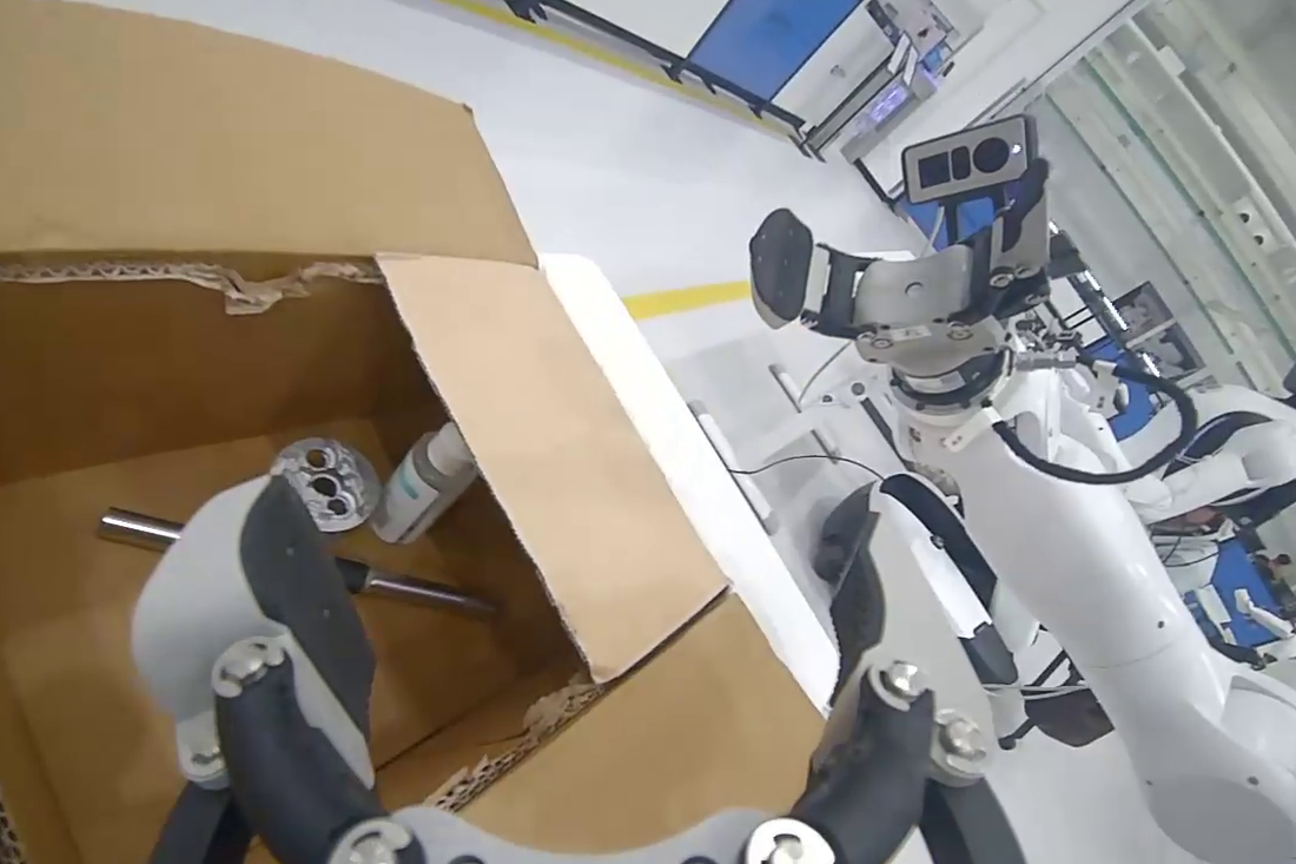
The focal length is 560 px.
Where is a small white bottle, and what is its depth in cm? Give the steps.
Position in the image: (437, 468)
Endpoints: (400, 463), (445, 508)
Size in the image = √((445 − 400)² + (508 − 463)²) = 64 px
Real size ≈ 3.7 cm
Depth = focal length × real size / size in the image = 560 × 3.7 / 64 = 32.4 cm
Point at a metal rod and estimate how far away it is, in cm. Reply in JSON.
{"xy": [133, 528], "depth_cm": 28.4}
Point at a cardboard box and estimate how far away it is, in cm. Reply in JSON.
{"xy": [118, 256], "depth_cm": 20.0}
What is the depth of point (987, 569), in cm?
174.0
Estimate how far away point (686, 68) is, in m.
3.45
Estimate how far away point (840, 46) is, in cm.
414.7
